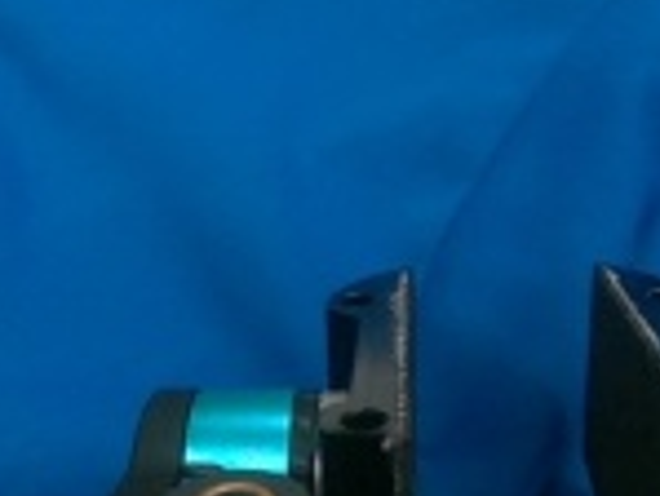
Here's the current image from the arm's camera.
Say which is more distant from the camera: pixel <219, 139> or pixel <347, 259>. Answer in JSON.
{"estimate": "pixel <219, 139>"}

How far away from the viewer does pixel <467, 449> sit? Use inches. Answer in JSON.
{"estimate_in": 4.5}

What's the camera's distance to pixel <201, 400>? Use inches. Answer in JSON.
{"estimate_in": 3.5}

